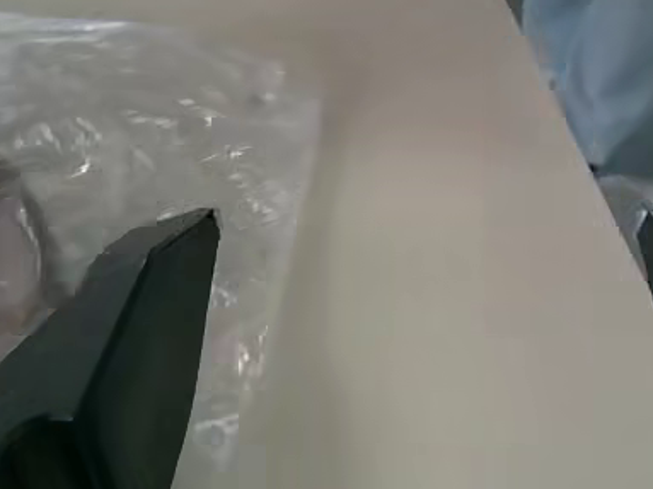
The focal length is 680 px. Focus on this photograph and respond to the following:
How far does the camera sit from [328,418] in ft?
0.533

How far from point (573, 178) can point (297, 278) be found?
4.17 inches

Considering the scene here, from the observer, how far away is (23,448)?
6.1cm

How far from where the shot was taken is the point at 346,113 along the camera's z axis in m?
0.225

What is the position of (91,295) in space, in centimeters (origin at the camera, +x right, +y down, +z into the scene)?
(-2.5, 0.5, 7.3)

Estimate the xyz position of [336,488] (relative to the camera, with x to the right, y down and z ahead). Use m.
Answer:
(0.002, 0.055, 0.153)

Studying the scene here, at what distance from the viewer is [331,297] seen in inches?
7.17

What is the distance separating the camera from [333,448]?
158mm

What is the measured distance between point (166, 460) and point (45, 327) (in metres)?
0.023

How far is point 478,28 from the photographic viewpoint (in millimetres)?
271

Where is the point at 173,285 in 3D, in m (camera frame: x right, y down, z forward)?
(-0.019, 0.005, 0.083)

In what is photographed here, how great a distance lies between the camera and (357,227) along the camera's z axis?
0.197 metres

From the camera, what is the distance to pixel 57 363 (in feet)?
0.214

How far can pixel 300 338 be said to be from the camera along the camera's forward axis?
17.4 cm
